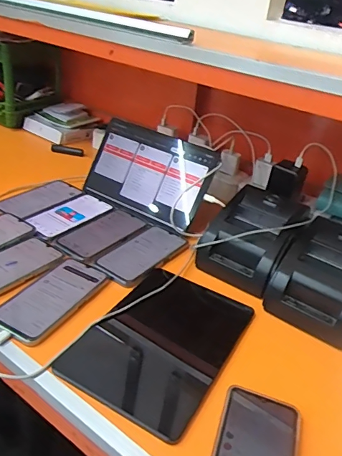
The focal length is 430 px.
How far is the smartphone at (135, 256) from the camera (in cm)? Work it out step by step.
Opposite edges: (113, 279), (176, 234)
Real size across the view ≈ 12.8 cm
Apparent size = √((176 − 113)² + (279 − 234)²) = 77 px
Depth = focal length × real size ÷ apparent size = 430 × 12.8 ÷ 77 = 71.5 cm
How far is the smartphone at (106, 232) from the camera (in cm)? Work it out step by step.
Opposite edges: (68, 254), (138, 218)
Real size across the view ≈ 13.8 cm
Apparent size = √((138 − 68)² + (254 − 218)²) = 79 px
Depth = focal length × real size ÷ apparent size = 430 × 13.8 ÷ 79 = 75.1 cm
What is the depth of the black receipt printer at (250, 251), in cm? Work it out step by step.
Opposite edges: (273, 194), (221, 281)
Real size across the view ≈ 16.2 cm
Apparent size = √((273 − 221)² + (281 − 194)²) = 101 px
Depth = focal length × real size ÷ apparent size = 430 × 16.2 ÷ 101 = 69.0 cm
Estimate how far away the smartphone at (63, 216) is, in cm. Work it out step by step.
Opposite edges: (36, 231), (105, 202)
Real size across the view ≈ 13.6 cm
Apparent size = √((105 − 36)² + (231 − 202)²) = 75 px
Depth = focal length × real size ÷ apparent size = 430 × 13.6 ÷ 75 = 78.0 cm
